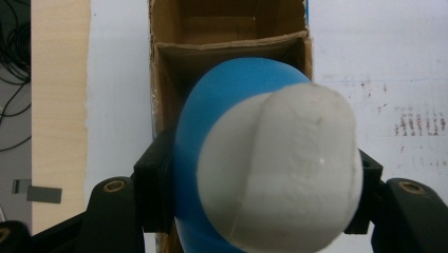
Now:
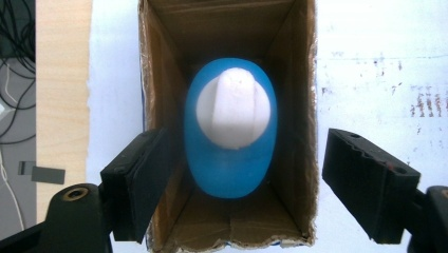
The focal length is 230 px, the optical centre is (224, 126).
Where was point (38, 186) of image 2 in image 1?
[34, 205]
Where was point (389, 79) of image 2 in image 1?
[375, 100]
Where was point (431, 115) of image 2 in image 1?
[413, 134]
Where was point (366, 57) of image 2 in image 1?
[354, 79]
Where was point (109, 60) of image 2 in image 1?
[107, 81]
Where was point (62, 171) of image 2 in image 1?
[59, 190]
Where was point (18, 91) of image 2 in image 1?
[4, 97]
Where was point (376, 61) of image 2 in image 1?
[363, 84]
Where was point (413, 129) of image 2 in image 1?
[397, 147]
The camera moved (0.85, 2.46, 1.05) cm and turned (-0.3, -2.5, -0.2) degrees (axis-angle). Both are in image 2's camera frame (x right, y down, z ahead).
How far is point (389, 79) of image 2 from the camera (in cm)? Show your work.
Match in image 1: (375, 100)
Lens distortion: small
Without the rotation = (375, 100) rotated by (0.3, 2.5, 0.2) degrees = (390, 99)
Parallax in y = 99 − 79 = 20 px
Pixels from centre = 99 − 126 = -27 px
Depth = (focal length × move down − pixels from centre × move ahead) / parallax = (230 × 2.46 − (-27) × 1.05) / 20 = (565.8 − (-28.35)) / 20 = 594.15 / 20 = 29.7 cm
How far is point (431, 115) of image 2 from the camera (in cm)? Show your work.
Match in image 1: (413, 134)
Lens distortion: small
Without the rotation = (413, 134) rotated by (0.3, 2.5, 0.2) degrees = (430, 134)
Parallax in y = 134 − 115 = 19 px
Pixels from centre = 134 − 126 = 8 px
Depth = (focal length × move down − pixels from centre × move ahead) / parallax = (230 × 2.46 − 8 × 1.05) / 19 = (565.8 − 8.4) / 19 = 557.4 / 19 = 29.3 cm
